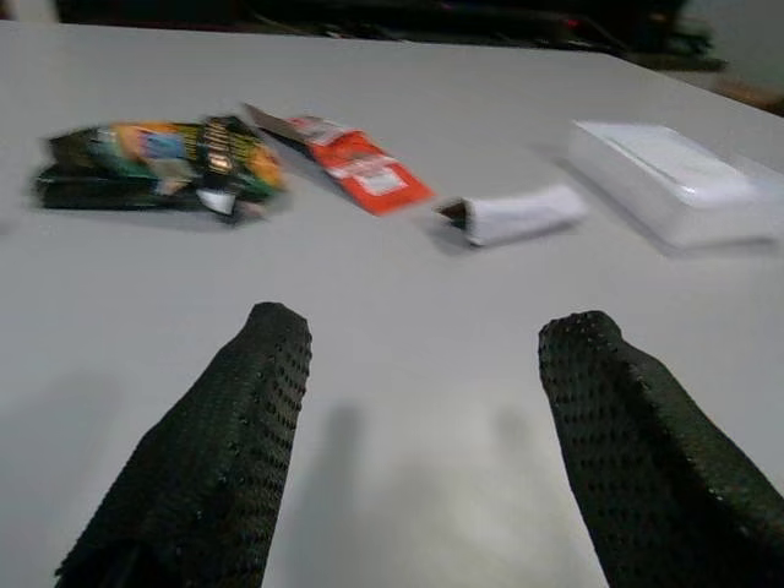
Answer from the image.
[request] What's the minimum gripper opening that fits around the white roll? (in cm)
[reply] 2.4
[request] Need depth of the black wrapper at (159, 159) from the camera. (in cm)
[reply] 24.6
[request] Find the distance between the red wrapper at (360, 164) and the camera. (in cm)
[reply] 31.9
